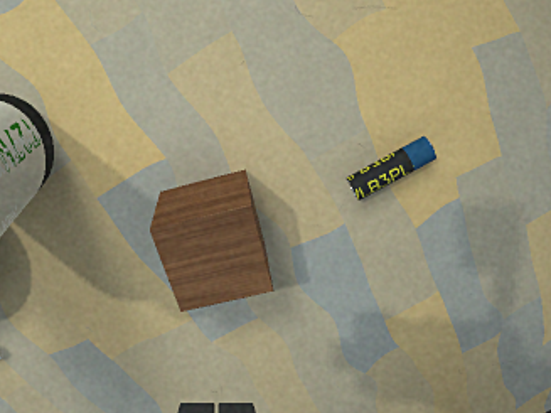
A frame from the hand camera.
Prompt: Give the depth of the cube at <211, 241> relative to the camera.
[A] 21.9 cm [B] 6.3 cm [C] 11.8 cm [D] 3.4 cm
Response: [A] 21.9 cm

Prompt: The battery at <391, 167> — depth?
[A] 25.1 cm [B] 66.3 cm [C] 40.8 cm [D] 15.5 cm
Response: [A] 25.1 cm

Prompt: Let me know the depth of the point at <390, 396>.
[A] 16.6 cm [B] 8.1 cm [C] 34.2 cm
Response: [C] 34.2 cm

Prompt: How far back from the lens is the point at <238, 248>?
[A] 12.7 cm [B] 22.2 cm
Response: [B] 22.2 cm

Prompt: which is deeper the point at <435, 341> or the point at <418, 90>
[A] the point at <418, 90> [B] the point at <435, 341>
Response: [B] the point at <435, 341>

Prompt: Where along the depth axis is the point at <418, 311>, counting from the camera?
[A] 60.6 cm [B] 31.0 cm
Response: [B] 31.0 cm

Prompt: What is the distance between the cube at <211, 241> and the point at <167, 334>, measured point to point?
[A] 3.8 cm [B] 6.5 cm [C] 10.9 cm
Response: [C] 10.9 cm

